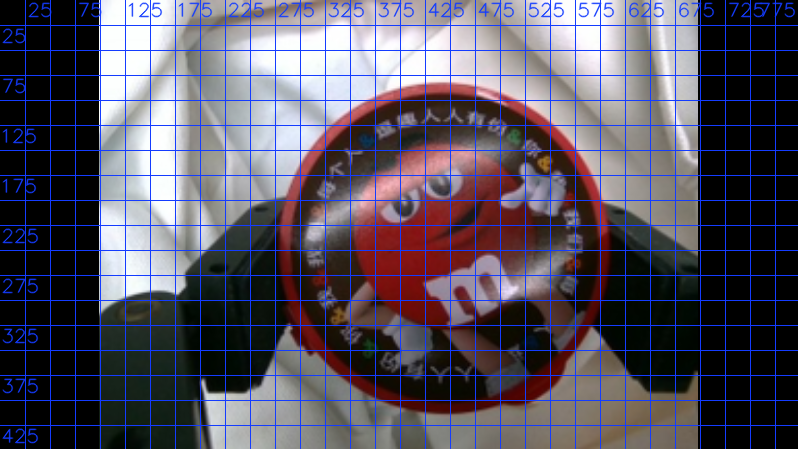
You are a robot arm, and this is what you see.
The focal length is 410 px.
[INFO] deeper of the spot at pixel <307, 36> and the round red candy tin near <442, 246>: the spot at pixel <307, 36>
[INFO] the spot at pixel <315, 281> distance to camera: 7.0 centimeters
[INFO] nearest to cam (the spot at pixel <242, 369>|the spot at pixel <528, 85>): the spot at pixel <242, 369>
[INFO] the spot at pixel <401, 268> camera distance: 6.8 centimeters
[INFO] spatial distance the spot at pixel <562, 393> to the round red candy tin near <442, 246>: 12.3 centimeters
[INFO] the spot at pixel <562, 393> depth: 15.7 centimeters
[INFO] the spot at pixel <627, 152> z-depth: 16.3 centimeters
